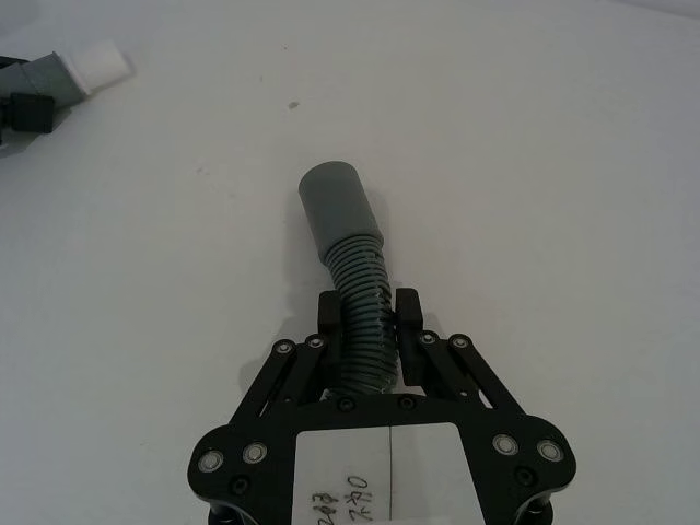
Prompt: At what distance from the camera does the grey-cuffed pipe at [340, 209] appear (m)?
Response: 0.176 meters

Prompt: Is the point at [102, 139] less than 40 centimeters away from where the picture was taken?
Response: yes

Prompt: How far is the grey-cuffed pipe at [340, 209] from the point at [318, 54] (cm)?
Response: 11.0 centimeters

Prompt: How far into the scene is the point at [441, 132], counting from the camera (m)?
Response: 0.213 meters

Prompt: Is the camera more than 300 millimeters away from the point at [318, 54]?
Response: no

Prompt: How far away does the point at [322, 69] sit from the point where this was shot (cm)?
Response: 22.9 centimeters

